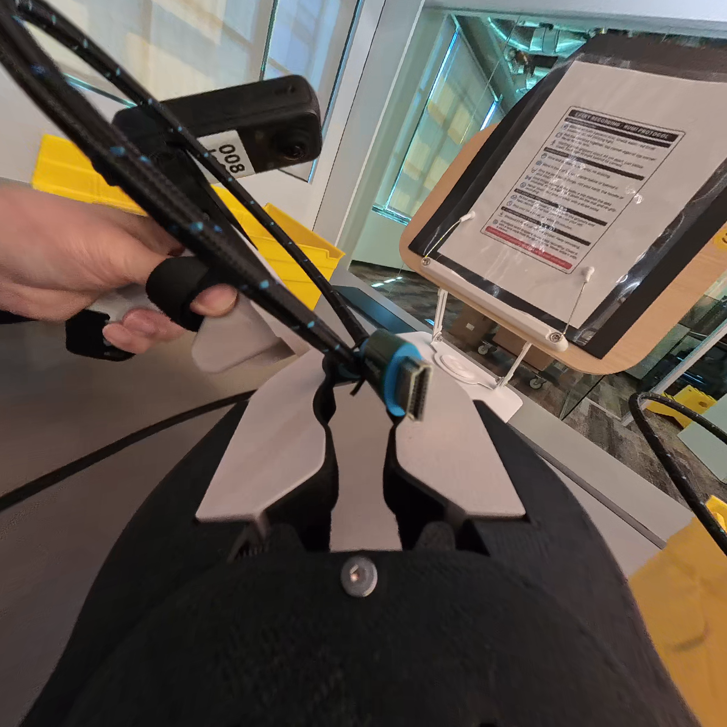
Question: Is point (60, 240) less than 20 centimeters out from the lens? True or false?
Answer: True

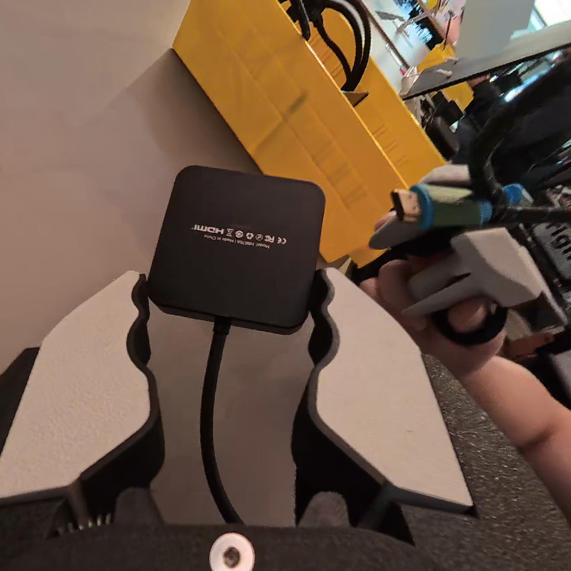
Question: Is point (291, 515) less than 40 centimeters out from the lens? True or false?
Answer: True

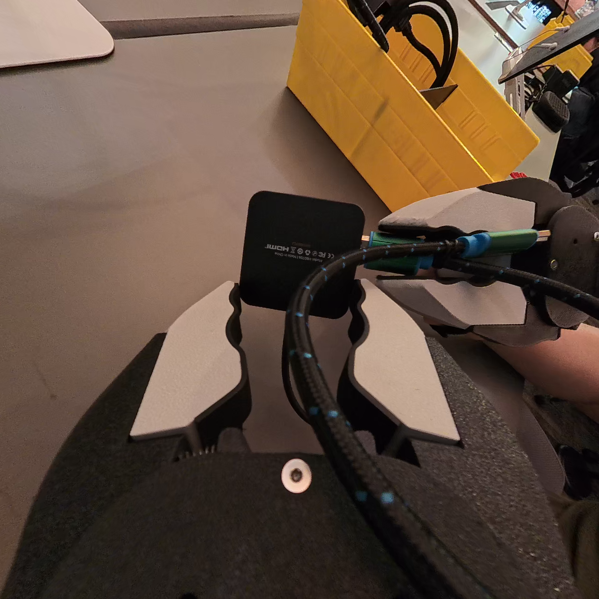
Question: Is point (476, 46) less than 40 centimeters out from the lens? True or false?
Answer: False

